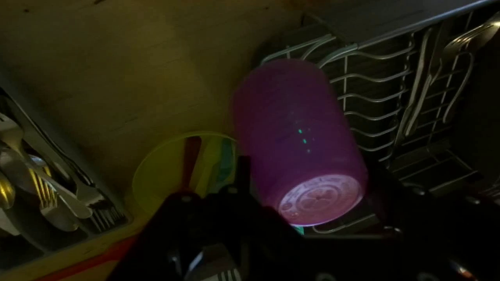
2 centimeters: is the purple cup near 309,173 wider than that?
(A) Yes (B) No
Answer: A
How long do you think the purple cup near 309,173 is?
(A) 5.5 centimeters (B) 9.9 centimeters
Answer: B
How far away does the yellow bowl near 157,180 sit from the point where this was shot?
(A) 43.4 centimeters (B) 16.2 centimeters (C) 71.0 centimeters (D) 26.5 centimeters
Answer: A
